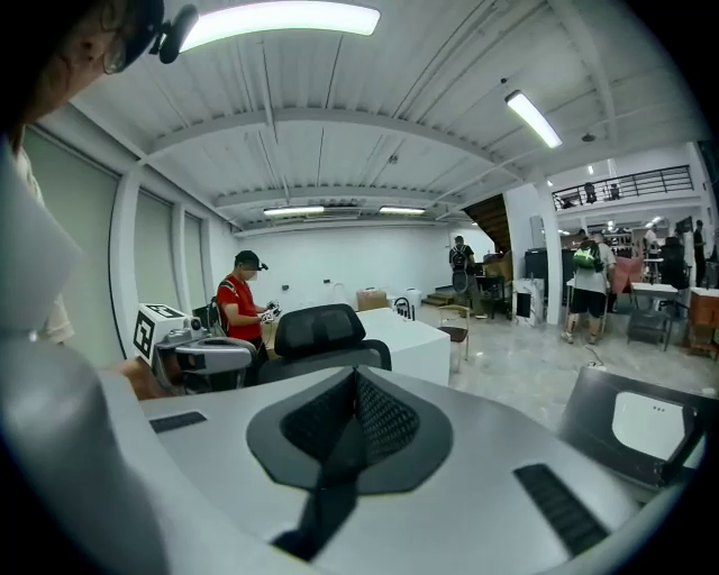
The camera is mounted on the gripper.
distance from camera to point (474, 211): 4.03 m
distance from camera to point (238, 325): 1.15 m
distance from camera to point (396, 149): 2.11 m
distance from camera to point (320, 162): 2.29 m
